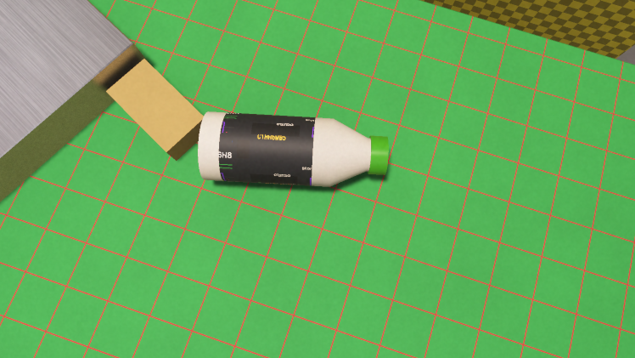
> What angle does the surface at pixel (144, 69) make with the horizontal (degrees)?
0
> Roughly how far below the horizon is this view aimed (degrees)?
78
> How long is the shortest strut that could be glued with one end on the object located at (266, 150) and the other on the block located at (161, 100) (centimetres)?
0.5
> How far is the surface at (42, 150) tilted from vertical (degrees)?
0
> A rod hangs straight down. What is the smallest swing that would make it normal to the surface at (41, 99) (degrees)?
0
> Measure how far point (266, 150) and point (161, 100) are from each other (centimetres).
10.3
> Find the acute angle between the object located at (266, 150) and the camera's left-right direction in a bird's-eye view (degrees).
3
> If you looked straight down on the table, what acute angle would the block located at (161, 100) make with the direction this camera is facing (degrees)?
45
